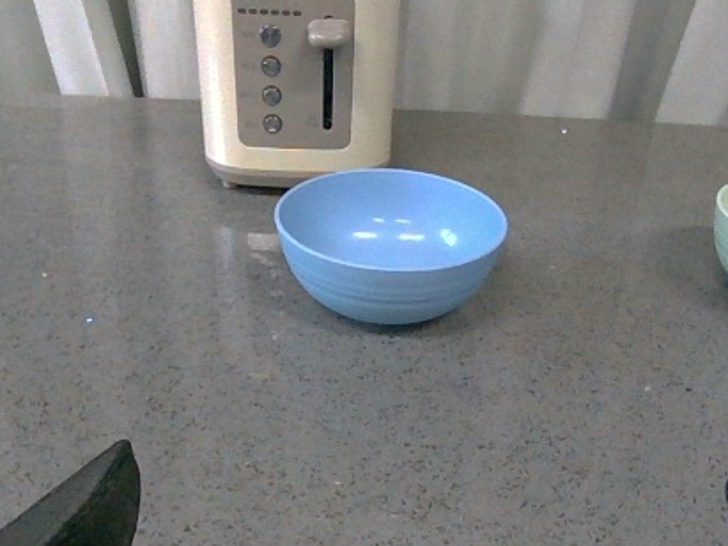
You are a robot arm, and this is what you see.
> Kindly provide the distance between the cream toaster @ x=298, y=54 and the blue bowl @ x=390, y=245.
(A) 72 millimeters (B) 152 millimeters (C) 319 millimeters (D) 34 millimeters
(B)
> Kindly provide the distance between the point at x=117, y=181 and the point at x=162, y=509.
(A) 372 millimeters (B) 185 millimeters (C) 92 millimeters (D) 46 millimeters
(A)
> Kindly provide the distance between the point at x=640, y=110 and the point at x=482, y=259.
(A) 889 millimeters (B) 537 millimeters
(B)
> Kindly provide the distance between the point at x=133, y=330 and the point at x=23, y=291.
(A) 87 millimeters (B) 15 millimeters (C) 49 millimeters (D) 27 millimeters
(A)
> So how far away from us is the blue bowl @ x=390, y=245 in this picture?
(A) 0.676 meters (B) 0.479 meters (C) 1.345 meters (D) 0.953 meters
(B)
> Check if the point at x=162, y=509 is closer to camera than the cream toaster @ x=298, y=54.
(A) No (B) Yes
(B)
